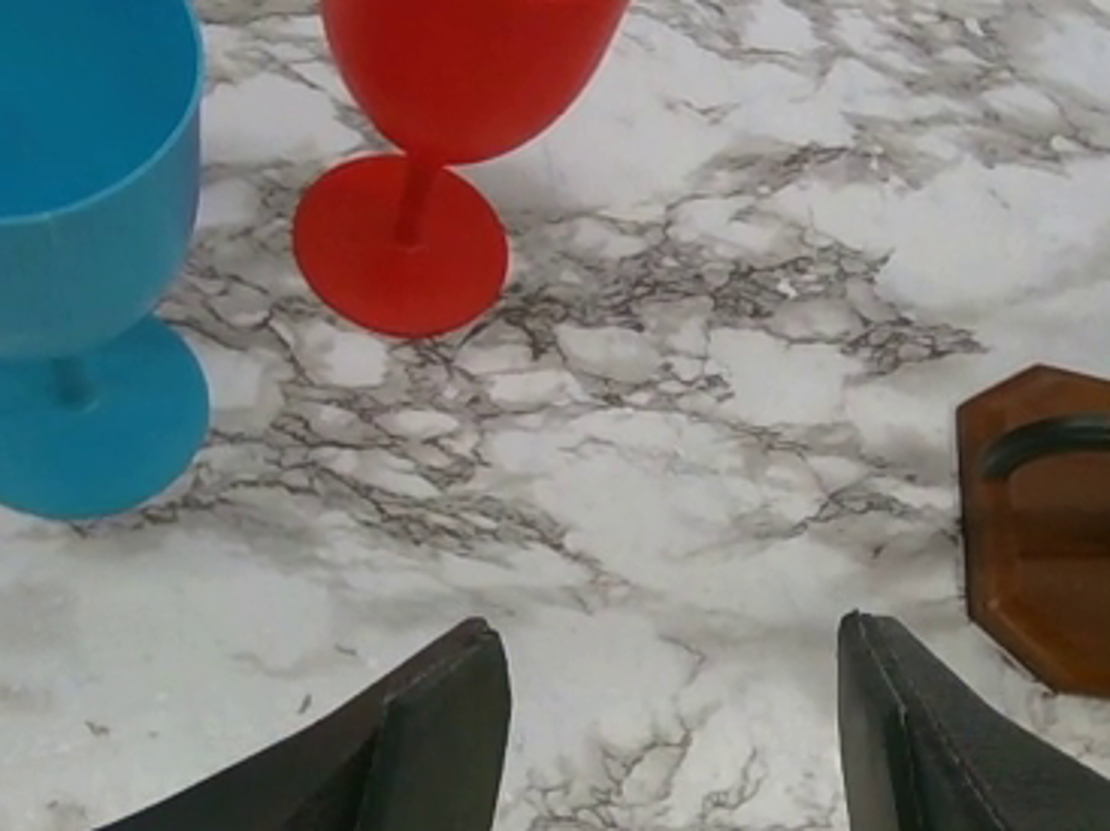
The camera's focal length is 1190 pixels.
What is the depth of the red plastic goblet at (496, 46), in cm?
29.9
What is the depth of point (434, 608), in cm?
37.6
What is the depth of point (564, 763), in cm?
37.2
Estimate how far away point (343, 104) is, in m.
0.435
